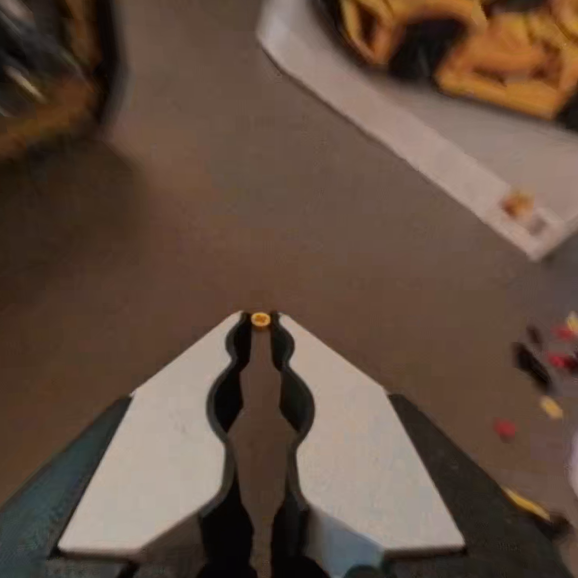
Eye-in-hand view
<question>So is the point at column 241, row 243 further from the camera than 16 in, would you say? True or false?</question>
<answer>false</answer>
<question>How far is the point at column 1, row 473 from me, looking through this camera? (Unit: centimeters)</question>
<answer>Approximately 16.1 cm.</answer>
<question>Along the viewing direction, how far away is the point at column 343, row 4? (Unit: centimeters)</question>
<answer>Around 30.8 cm.</answer>
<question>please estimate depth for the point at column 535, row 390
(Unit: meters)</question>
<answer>0.257 m from the camera.</answer>
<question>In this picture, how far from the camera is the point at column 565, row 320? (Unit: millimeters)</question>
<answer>About 293 mm from the camera.</answer>
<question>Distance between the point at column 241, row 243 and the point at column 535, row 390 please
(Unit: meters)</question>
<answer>Just about 0.206 m.</answer>
